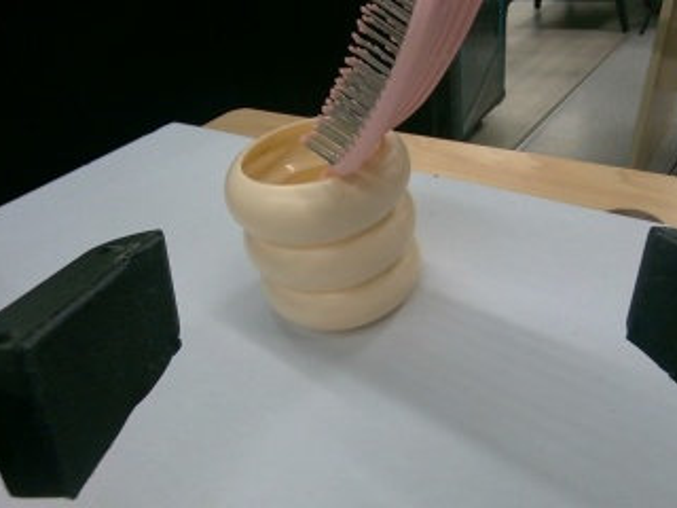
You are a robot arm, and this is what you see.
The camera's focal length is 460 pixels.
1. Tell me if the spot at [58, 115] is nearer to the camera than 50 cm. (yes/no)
No
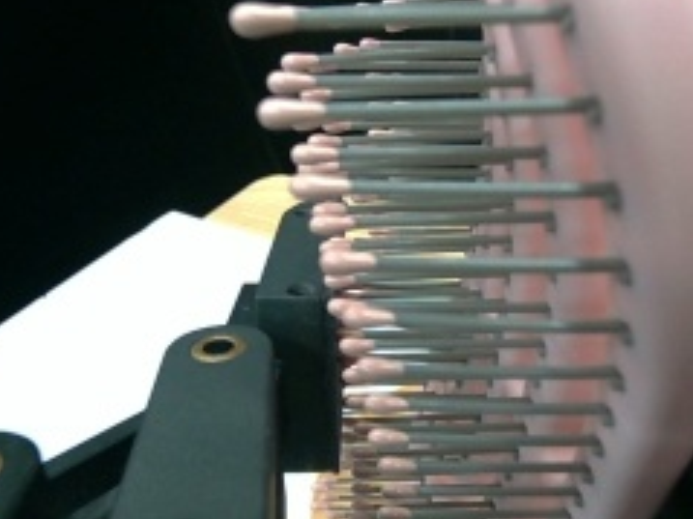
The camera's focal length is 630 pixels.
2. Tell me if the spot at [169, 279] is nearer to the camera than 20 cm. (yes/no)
No
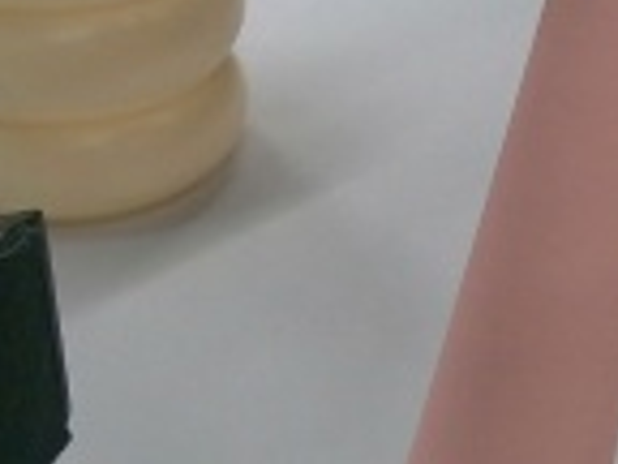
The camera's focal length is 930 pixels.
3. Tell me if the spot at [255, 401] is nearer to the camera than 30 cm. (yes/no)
Yes
